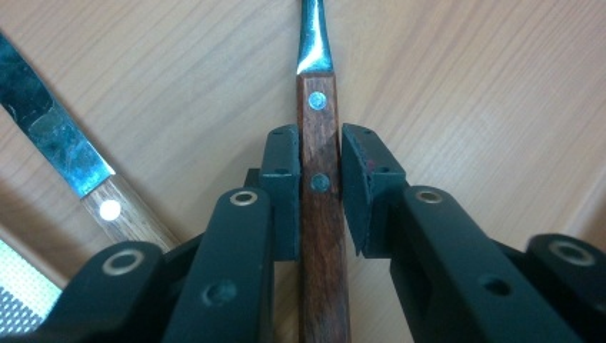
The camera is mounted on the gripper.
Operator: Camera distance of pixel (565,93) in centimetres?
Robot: ~15 cm
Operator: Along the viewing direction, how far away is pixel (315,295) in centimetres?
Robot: ~10 cm
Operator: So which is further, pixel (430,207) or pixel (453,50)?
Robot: pixel (453,50)
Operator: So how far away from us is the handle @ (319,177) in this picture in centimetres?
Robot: ~11 cm
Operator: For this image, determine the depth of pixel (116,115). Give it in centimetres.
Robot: ~13 cm
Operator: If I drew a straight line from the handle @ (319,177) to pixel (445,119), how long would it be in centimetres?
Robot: ~8 cm
